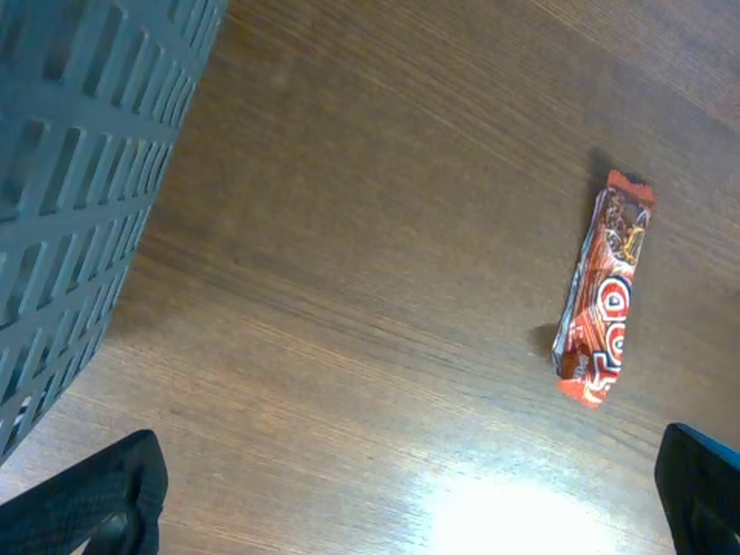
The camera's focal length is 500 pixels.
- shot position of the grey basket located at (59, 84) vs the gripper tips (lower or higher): higher
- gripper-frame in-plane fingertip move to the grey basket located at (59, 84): 0.089 m to the left, 0.061 m up
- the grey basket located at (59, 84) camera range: 0.125 m
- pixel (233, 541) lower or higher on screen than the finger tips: lower
